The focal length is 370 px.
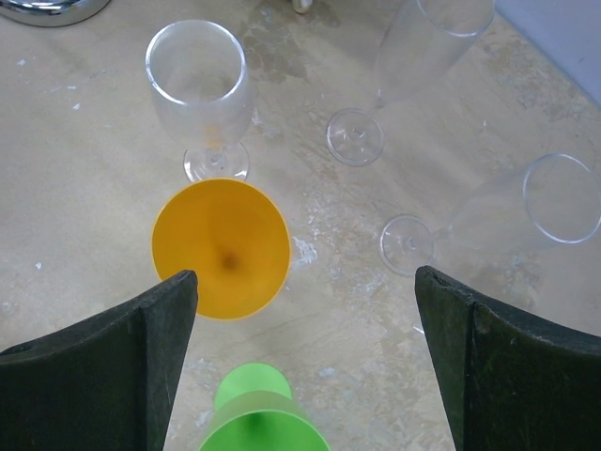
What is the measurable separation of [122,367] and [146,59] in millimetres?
188

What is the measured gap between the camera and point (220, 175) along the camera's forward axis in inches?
15.39

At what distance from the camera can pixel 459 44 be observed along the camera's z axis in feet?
0.737

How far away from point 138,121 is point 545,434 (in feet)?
1.366

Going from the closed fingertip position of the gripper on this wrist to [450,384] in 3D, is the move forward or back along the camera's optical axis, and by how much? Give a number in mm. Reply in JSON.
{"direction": "back", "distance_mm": 36}

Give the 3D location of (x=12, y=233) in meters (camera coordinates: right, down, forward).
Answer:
(-0.281, 0.003, 0.348)

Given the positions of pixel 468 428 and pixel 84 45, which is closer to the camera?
pixel 468 428

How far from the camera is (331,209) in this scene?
406 millimetres

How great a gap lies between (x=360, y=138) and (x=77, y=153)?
11.84 inches

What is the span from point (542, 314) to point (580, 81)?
32.7 cm

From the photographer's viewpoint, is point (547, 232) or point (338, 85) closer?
point (547, 232)

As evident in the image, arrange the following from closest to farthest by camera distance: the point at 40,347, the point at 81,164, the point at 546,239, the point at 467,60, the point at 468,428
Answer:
the point at 40,347
the point at 468,428
the point at 546,239
the point at 81,164
the point at 467,60

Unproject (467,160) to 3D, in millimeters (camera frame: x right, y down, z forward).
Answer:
(195, -85, 446)

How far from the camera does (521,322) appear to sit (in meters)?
0.084

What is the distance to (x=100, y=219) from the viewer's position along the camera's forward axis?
1.193ft

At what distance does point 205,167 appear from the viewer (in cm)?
38.7

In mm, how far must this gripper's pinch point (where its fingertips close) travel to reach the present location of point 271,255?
117

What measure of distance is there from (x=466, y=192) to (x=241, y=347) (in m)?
0.310

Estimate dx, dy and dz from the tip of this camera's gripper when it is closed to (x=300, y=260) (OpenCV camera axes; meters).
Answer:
(-0.006, 0.016, 0.241)

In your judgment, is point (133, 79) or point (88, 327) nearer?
point (88, 327)

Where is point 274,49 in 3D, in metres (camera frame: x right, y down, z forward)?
(-0.037, -0.211, 0.427)

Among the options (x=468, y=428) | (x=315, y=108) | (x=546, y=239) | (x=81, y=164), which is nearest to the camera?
(x=468, y=428)

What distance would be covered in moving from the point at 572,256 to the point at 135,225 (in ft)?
1.660

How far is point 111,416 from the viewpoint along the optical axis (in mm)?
84

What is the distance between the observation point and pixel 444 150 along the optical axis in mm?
443

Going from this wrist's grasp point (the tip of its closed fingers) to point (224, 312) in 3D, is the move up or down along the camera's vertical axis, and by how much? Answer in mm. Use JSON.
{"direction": "down", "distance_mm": 33}

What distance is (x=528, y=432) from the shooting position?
0.245ft
